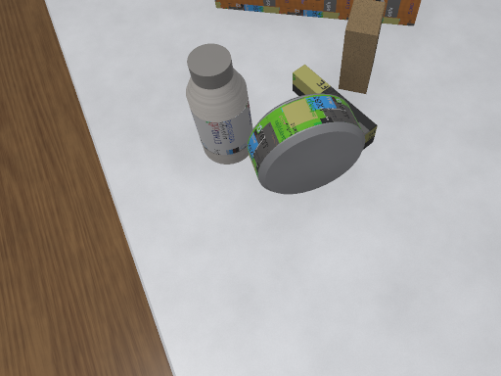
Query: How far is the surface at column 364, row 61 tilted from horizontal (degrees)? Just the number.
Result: 90
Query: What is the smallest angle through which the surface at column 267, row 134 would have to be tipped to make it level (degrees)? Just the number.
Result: 43
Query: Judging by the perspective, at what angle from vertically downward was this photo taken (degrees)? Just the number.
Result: 29
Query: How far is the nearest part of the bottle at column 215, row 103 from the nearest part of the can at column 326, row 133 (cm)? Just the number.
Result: 1.6
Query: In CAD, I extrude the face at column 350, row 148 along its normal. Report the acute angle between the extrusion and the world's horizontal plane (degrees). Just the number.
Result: 0
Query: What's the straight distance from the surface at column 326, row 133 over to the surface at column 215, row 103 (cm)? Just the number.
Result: 8.2
